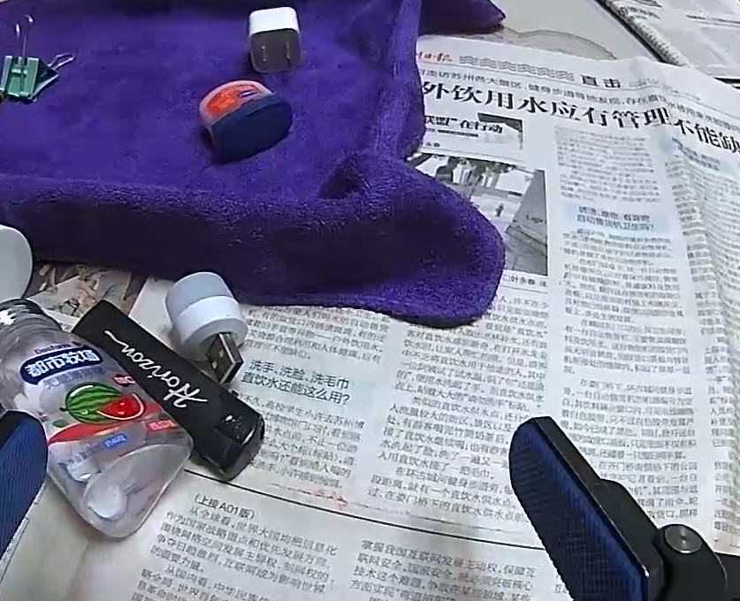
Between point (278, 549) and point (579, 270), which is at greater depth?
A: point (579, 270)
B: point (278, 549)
A
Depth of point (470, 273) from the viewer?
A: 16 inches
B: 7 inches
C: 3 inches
B
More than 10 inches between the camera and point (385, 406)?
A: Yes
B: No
B
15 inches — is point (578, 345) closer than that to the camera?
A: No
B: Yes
B
